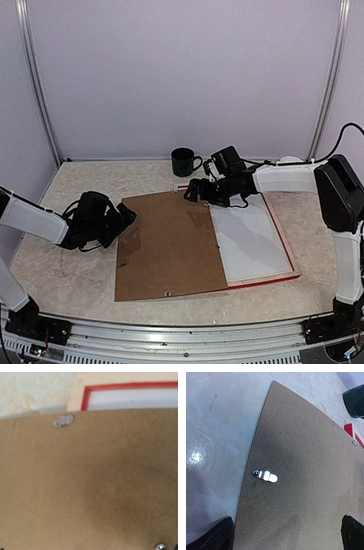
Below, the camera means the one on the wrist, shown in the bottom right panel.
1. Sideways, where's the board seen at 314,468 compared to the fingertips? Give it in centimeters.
Right: 3.6 cm
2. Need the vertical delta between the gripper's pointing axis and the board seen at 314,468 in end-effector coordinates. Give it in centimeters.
Up: 0.9 cm
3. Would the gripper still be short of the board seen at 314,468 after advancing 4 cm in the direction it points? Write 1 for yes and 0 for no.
1
